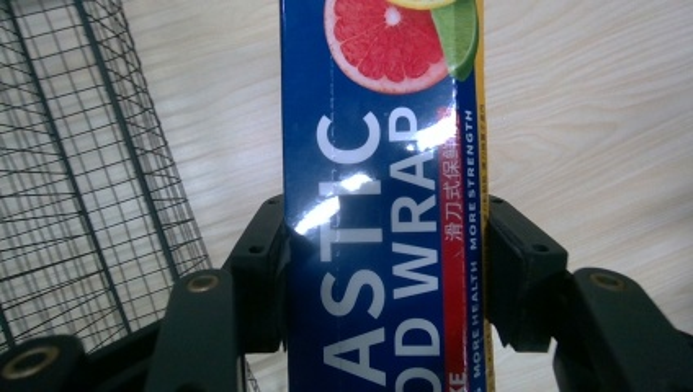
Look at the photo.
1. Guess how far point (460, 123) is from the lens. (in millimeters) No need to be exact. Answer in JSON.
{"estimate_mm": 82}
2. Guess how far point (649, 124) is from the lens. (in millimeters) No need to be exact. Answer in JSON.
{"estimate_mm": 329}
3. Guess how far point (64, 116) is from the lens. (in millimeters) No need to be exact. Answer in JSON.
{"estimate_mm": 257}
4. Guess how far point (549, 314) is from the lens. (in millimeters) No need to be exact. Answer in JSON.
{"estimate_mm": 73}
